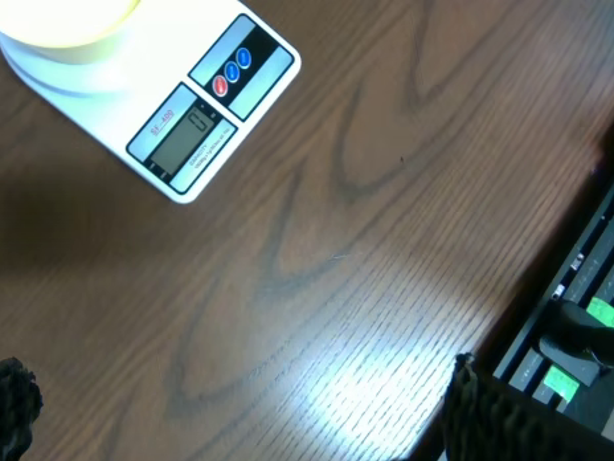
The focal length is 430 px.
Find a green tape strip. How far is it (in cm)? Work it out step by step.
Location: (560, 382)
Edges: (548, 373), (574, 393)
Apparent span = √((574 − 548)² + (393 − 373)²) = 33 px
Physical span ≈ 2.6 cm
Distance = focal length × physical span / apparent span = 430 × 2.6 / 33 = 33.9 cm
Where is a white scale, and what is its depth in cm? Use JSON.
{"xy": [171, 100], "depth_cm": 32.0}
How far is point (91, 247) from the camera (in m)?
0.327
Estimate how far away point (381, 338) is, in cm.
33.2
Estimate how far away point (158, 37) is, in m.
0.318
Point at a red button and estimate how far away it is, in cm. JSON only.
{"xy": [219, 85], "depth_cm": 32.6}
